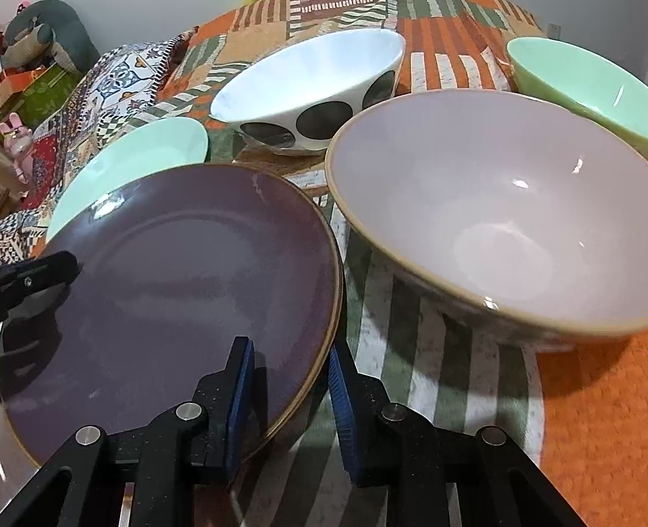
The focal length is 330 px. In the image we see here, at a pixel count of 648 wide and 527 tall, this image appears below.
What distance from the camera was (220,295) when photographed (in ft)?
0.506

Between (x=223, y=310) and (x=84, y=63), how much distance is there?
5.183 ft

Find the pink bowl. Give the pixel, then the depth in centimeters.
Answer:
(511,213), 14.4 centimeters

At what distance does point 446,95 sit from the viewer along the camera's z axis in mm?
157

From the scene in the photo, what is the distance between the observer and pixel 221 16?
553mm

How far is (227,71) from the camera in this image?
1.477 feet

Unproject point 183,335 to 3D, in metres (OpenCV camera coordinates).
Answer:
(-0.066, 0.034, 0.145)

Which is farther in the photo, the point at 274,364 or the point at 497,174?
the point at 497,174

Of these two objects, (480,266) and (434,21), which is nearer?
(480,266)

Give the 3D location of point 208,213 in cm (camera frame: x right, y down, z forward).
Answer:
(-6.6, -2.9, 18.4)

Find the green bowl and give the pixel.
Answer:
(592, 89)

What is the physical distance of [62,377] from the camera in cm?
12.5

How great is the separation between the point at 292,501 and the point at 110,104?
2.208 ft

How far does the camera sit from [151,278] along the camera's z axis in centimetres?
16.9

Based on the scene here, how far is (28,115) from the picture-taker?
83.8 centimetres

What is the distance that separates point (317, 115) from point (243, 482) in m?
0.179

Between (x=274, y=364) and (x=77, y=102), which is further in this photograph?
(x=77, y=102)

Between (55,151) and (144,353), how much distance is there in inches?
29.94

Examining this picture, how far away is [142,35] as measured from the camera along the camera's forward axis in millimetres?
1059
